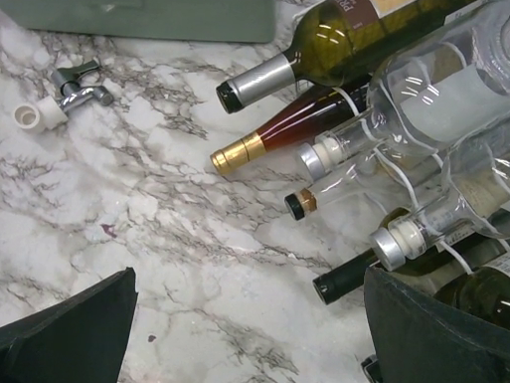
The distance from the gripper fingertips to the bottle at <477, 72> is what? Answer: Measured from the fingertips, the bottle at <477, 72> is 27.2 cm away.
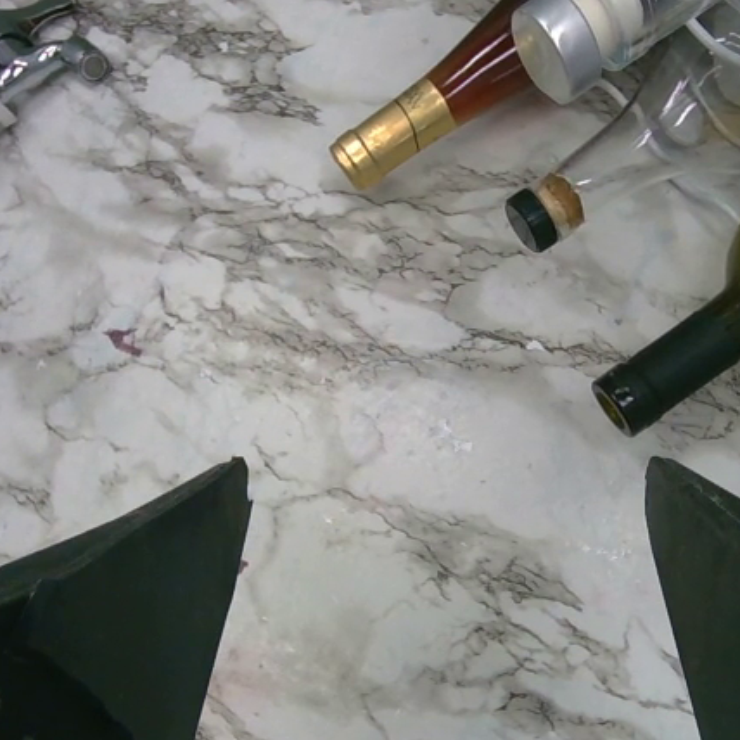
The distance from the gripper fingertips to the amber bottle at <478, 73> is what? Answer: Measured from the fingertips, the amber bottle at <478, 73> is 26.1 cm away.
